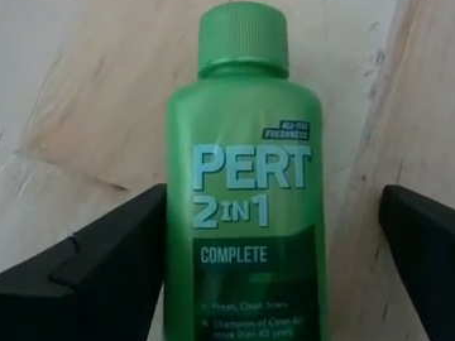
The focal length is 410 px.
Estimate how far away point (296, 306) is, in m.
0.078
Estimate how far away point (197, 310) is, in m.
0.077
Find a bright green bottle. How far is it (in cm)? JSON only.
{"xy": [245, 305], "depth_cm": 7.6}
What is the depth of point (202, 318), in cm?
7.6
